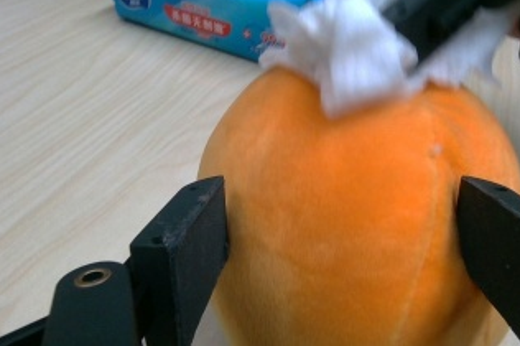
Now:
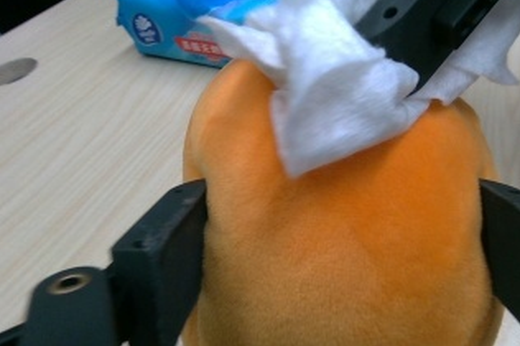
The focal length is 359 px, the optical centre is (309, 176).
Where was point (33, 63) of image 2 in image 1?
out of view
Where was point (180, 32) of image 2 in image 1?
[172, 0]
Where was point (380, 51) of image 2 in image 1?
moved
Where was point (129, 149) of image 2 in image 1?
[103, 109]
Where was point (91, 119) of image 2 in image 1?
[59, 73]
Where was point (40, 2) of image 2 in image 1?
out of view
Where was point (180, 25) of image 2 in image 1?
out of view
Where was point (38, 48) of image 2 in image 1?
out of view
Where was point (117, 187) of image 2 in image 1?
[88, 145]
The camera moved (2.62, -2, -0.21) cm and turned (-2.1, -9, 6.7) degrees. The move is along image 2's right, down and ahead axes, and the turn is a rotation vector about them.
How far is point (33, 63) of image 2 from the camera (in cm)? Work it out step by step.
In image 1: out of view, so can't triangulate
Depth ~ 35.8 cm
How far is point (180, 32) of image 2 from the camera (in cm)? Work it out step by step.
In image 1: (172, 0)
Lens distortion: small
Without the rotation = (172, 0) rotated by (2.1, 9, -6.7) degrees = (212, 6)
Disparity in x = 212 - 180 = 32 px
Pixels from centre = 212 - 309 = -97 px
Depth = (focal length * move right - pixels from centre * move ahead) / disparity = (359 * 2.62 - (-97) * (-0.21)) / 32 = (940.58 - 20.37) / 32 = 920.21 / 32 = 28.8 cm
